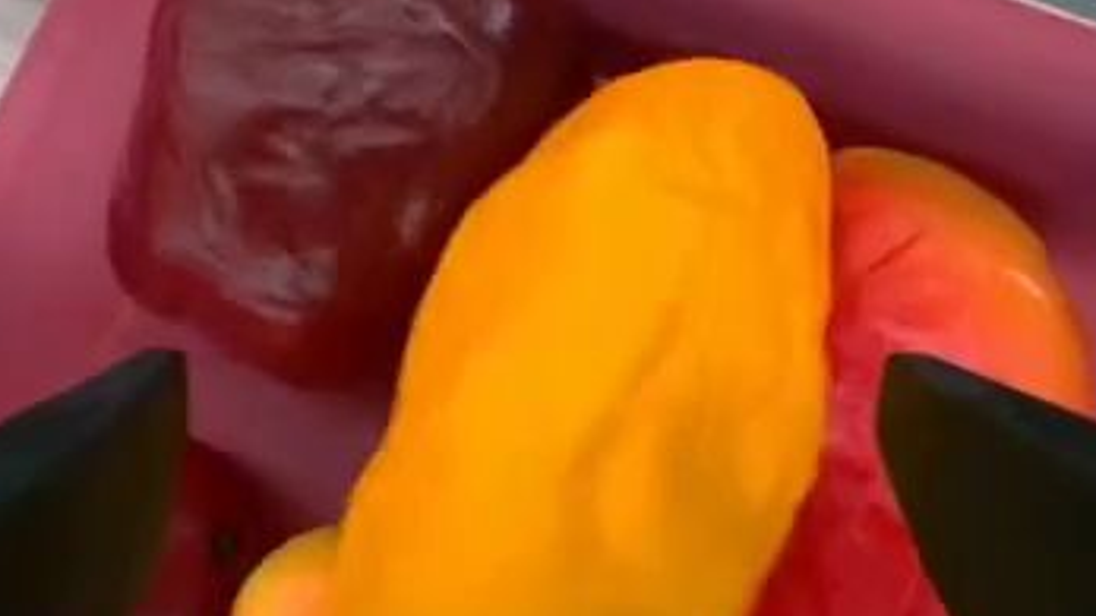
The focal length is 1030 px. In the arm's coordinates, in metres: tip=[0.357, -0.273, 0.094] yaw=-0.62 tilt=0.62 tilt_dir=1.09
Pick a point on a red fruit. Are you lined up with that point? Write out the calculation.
Red fruit: at (863, 567)
Where the gripper would land, going straight down: (538, 400)
Error right in the picture ≈ 0.045 m
Error up in the picture ≈ -0.021 m
Picture right, in the arm's axes = (cos(yaw), sin(yaw)) = (cos(-0.62), sin(-0.62)) = (0.814, -0.581)
Picture up, in the arm's axes = (-sin(yaw), cos(yaw)) = (0.581, 0.814)
Move = error right * picture right + error up * picture up = 0.045 * (0.814, -0.581) + (-0.021) * (0.581, 0.814) = (0.024, -0.043) m
Target = tip + move = (0.357, -0.273) + (0.024, -0.043) = (0.381, -0.316) m
Distance to move = sqrt(0.024^2 + (-0.043)^2) = 0.049 m
Lined up (within 0.02 m)? 0.049 >= 0.02, so no
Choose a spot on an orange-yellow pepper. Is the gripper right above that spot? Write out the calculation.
Orange-yellow pepper: at (614, 402)
Where the gripper would land, going straight down: (538, 400)
Error right in the picture ≈ 0.009 m
Error up in the picture ≈ 0.000 m
Picture right, in the arm's axes = (cos(yaw), sin(yaw)) = (cos(-0.62), sin(-0.62)) = (0.814, -0.581)
Picture up, in the arm's axes = (-sin(yaw), cos(yaw)) = (0.581, 0.814)
Move = error right * picture right + error up * picture up = 0.009 * (0.814, -0.581) + 0.000 * (0.581, 0.814) = (0.007, -0.005) m
Target = tip + move = (0.357, -0.273) + (0.007, -0.005) = (0.364, -0.278) m
Distance to move = sqrt(0.007^2 + (-0.005)^2) = 0.009 m
Lined up (within 0.02 m)? 0.009 < 0.02, so yes
